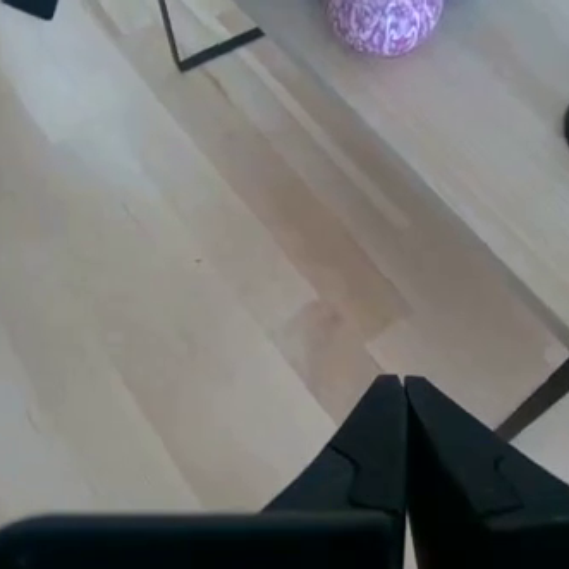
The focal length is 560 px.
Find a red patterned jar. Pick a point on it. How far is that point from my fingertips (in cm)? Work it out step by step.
Where the fingertips would meet: pixel (407, 401), depth ≈ 10.9 cm
Red patterned jar: pixel (384, 26), depth ≈ 27.5 cm
Ahead = object depth - fingertip depth = 27.5 - 10.9 = 16.6 cm
Right of the fingertips ≈ 0.5 cm
Down from the fingertips ≈ -15.7 cm
Total distance = √(ahead² + right² + down²) = √(16.6² + 0.5² + (-15.7)²) = 22.9 cm
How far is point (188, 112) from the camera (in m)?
0.466
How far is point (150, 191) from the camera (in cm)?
42.9
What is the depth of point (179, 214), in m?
0.422
